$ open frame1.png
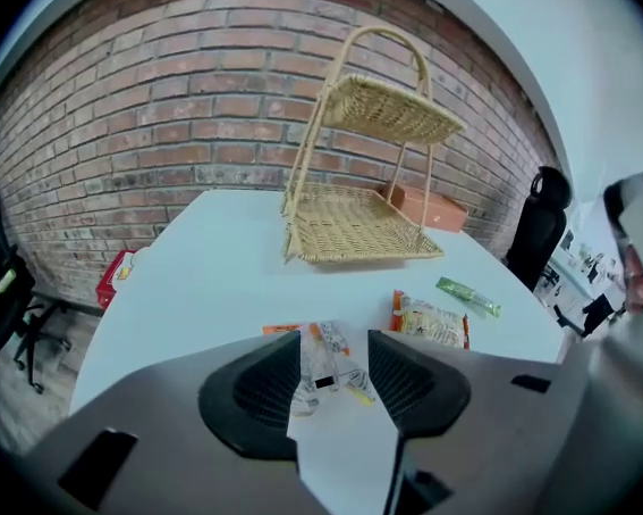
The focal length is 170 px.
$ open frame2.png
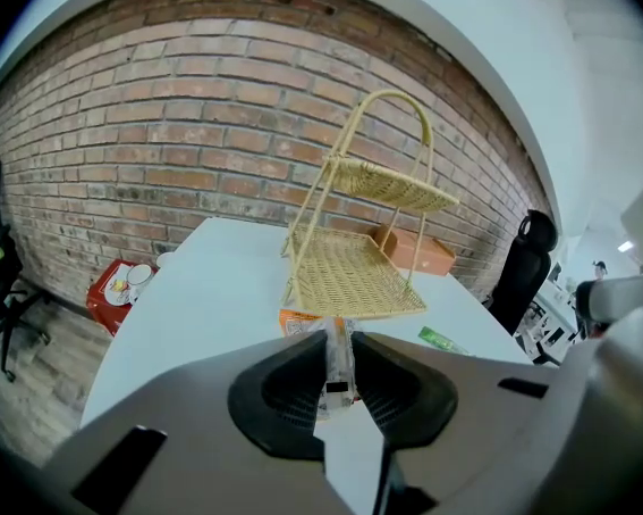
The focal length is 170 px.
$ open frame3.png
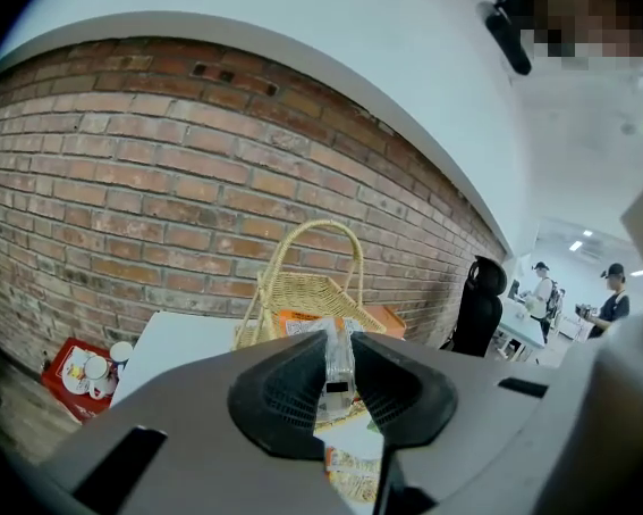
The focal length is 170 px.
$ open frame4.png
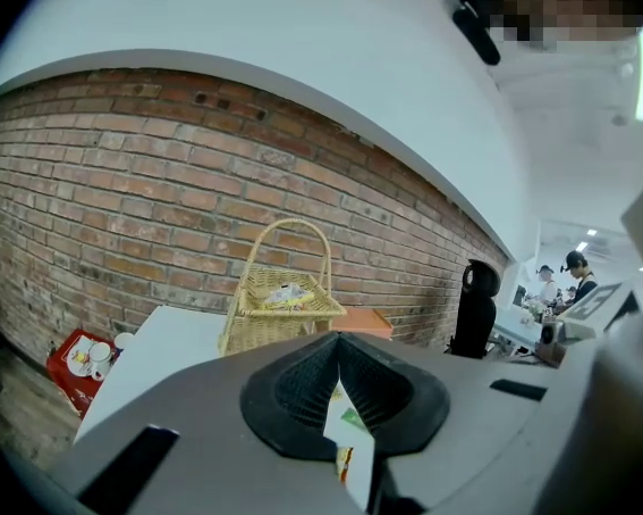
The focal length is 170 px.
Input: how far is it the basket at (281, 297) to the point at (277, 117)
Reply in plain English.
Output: The distance from the basket at (281, 297) to the point at (277, 117) is 0.514 meters.
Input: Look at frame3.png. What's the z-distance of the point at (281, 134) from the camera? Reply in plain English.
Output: The depth of the point at (281, 134) is 0.366 meters.
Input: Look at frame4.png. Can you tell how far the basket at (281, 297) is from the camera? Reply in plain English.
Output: From the look of it, the basket at (281, 297) is 0.239 meters from the camera.
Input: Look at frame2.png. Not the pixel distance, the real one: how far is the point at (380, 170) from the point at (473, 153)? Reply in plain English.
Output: The estimated distance from the point at (473, 153) to the point at (380, 170) is 0.686 meters.
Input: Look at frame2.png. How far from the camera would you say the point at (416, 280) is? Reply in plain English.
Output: Relative to the camera, the point at (416, 280) sits at a depth of 0.431 meters.
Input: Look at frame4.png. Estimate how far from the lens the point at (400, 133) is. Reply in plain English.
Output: Along the camera's viewing axis, the point at (400, 133) is 0.424 meters out.
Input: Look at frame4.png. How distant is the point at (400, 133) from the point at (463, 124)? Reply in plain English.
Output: The 3D distance between the point at (463, 124) and the point at (400, 133) comes to 0.501 meters.
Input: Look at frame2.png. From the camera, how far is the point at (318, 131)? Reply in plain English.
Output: Measured from the camera, the point at (318, 131) is 0.374 meters away.
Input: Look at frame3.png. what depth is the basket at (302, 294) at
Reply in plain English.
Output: The distance from the camera to the basket at (302, 294) is 0.342 meters.
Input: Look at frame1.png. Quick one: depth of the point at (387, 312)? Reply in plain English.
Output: The depth at the point at (387, 312) is 0.194 meters.
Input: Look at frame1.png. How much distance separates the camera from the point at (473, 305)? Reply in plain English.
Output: The distance between the lens and the point at (473, 305) is 0.209 meters.
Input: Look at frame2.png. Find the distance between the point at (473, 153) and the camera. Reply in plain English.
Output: The z-distance from the camera to the point at (473, 153) is 0.446 meters.
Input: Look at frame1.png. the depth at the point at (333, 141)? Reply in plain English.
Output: The camera sees the point at (333, 141) at a depth of 0.401 meters.
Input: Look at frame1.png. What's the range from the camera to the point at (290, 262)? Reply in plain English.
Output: The point at (290, 262) lies at roughly 0.240 meters from the camera.
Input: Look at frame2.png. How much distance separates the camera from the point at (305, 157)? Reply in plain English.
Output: The point at (305, 157) appears at a camera distance of 0.407 meters.
